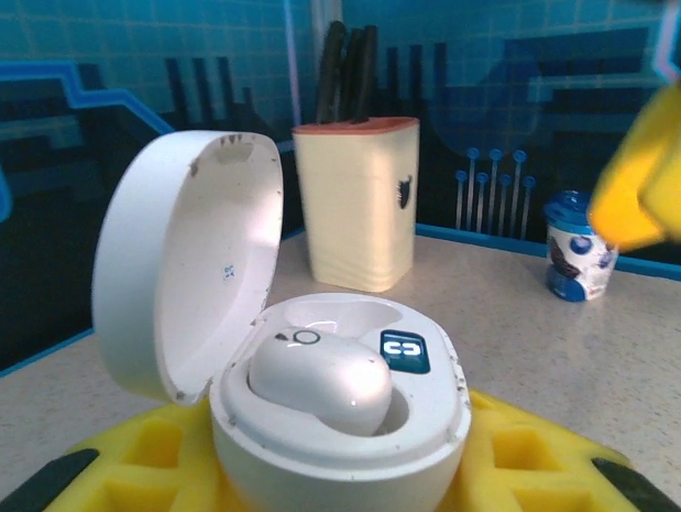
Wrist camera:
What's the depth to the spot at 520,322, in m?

0.469 meters

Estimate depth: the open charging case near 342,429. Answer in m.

0.055 meters

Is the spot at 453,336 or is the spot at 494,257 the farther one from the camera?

the spot at 494,257

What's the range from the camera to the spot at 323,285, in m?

0.577 meters

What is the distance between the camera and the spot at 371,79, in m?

0.527 meters

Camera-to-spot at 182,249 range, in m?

0.067 meters

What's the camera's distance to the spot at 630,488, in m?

0.056 meters

